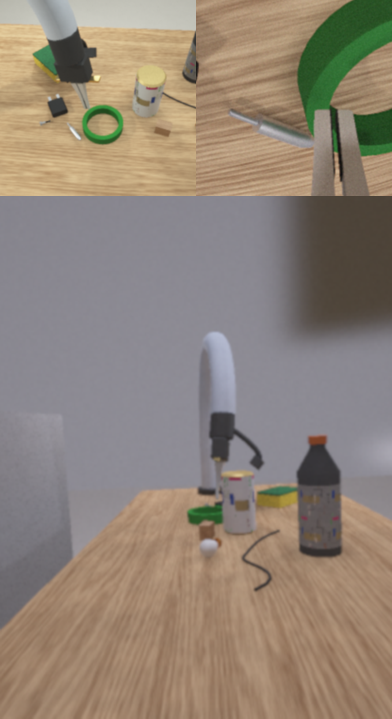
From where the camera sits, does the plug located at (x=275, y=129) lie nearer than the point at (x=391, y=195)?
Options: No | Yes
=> Yes
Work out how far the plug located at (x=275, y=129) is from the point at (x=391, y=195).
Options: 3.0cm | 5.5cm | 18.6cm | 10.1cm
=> 18.6cm
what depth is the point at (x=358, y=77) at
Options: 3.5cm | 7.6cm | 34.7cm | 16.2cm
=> 16.2cm
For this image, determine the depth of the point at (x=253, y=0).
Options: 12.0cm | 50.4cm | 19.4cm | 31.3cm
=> 12.0cm
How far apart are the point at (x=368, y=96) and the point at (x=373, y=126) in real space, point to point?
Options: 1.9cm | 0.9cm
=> 1.9cm
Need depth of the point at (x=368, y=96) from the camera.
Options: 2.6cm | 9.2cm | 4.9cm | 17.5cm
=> 17.5cm
